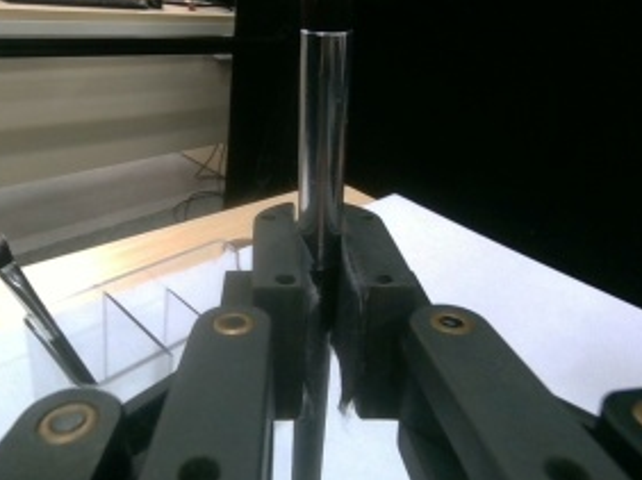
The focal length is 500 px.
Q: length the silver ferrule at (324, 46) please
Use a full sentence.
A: The maximum extent of the silver ferrule at (324, 46) is roughly 0.041 metres.
